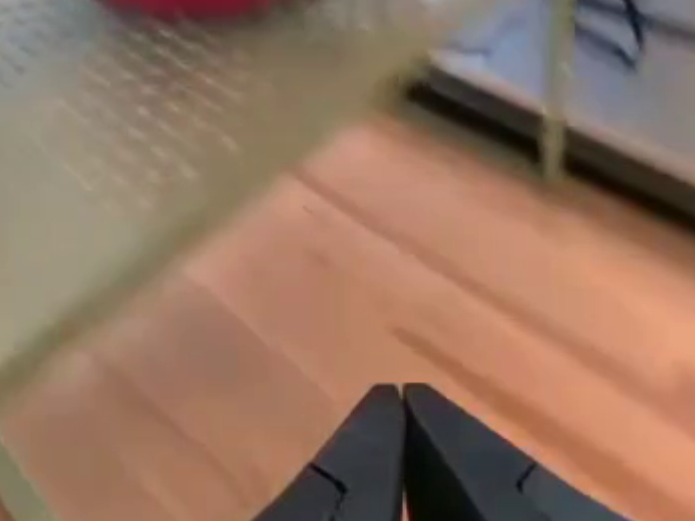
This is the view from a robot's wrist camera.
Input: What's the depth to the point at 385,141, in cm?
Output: About 41 centimetres from the camera.
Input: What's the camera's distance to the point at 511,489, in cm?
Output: It's 7 centimetres away.
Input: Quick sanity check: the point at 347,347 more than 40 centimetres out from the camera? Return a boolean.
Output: False
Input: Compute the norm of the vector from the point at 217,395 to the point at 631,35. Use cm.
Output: ~171 centimetres
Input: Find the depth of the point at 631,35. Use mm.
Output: Approximately 1691 millimetres.
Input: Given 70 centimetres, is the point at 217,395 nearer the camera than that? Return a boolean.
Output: True
